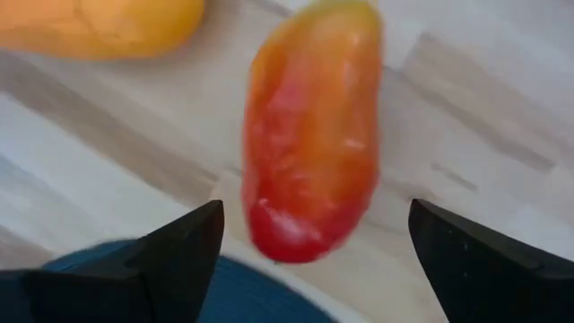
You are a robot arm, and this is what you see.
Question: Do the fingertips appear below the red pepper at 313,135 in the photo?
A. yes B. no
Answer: A

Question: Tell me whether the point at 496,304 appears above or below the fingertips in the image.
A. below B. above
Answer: A

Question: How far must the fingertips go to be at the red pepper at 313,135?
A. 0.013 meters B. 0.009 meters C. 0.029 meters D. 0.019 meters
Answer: C

